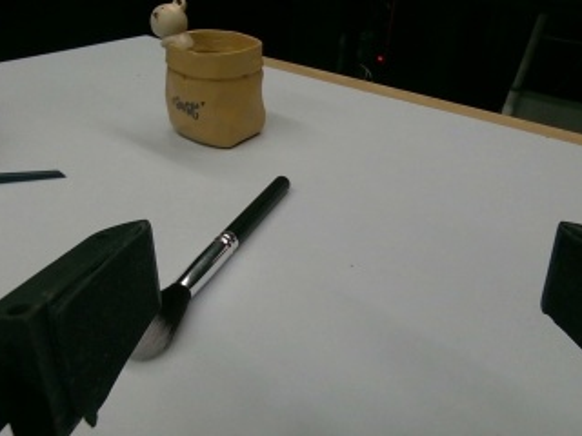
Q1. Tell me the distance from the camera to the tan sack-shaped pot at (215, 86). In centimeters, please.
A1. 29.8 centimetres

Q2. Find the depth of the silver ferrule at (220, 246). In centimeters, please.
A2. 21.3 centimetres

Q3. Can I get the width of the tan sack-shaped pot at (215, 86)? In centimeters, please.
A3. 7.7 centimetres

